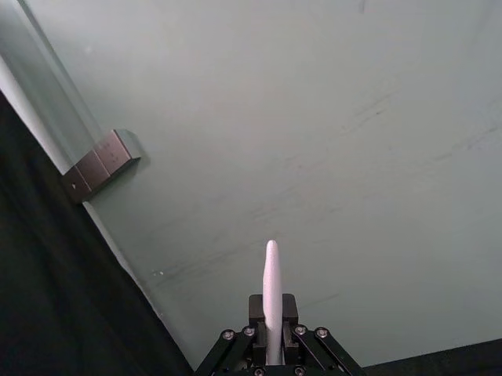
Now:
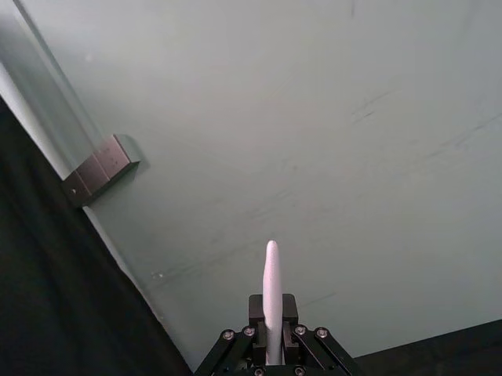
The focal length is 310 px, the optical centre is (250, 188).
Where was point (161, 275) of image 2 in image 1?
[161, 272]
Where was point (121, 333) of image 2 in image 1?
[122, 330]
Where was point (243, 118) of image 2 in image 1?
[247, 115]
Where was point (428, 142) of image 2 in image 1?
[438, 144]
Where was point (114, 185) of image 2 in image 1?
[115, 181]
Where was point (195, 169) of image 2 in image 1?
[197, 166]
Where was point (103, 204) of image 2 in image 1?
[104, 199]
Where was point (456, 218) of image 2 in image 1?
[465, 222]
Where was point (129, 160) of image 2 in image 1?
[129, 157]
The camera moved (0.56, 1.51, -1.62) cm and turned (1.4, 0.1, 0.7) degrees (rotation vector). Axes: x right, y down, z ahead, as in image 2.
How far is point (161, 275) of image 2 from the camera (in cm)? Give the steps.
Match in image 1: (161, 272)
Lens distortion: small
With the camera's turn undone = (161, 272) rotated by (-1.4, -0.1, -0.7) degrees = (161, 281)
Disparity in y = 281 - 275 = 6 px, too small to triangulate
Estimated depth ≈ 88.5 cm
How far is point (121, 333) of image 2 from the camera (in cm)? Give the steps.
Match in image 1: (122, 330)
Lens distortion: small
With the camera's turn undone = (122, 330) rotated by (-1.4, -0.1, -0.7) degrees = (122, 341)
Disparity in y = 341 - 333 = 8 px, too small to triangulate
Estimated depth ≈ 86.4 cm
